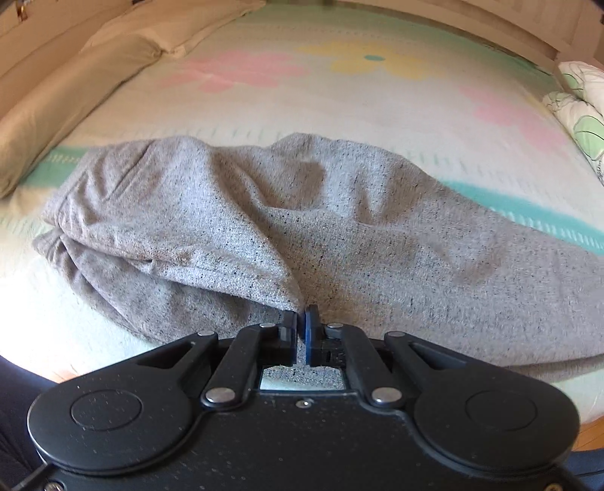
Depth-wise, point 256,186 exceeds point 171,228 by 3.8 centimetres.
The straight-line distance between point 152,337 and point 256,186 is 14.8 centimetres.
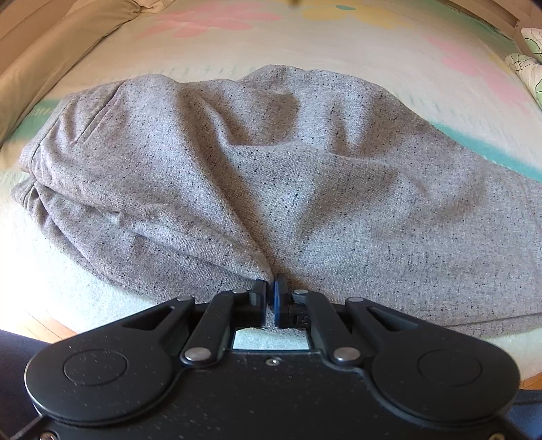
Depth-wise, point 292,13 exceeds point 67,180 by 23.0 centimetres.
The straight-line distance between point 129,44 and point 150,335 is 54.6 centimetres.
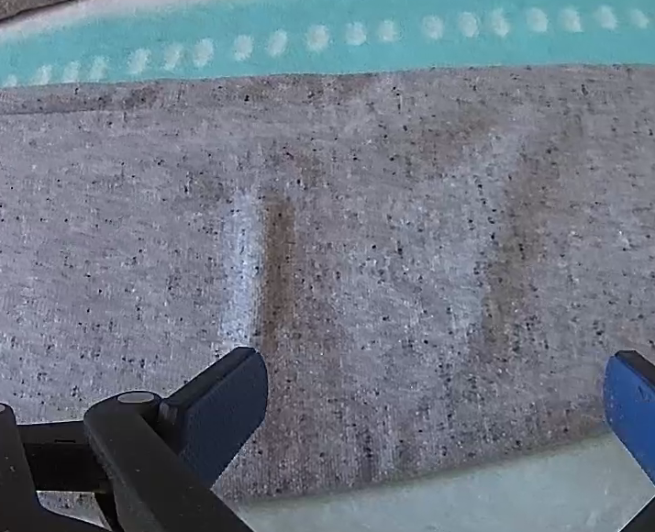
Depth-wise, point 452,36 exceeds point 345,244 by 6.0 centimetres.
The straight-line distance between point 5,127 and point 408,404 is 21.8 centimetres.
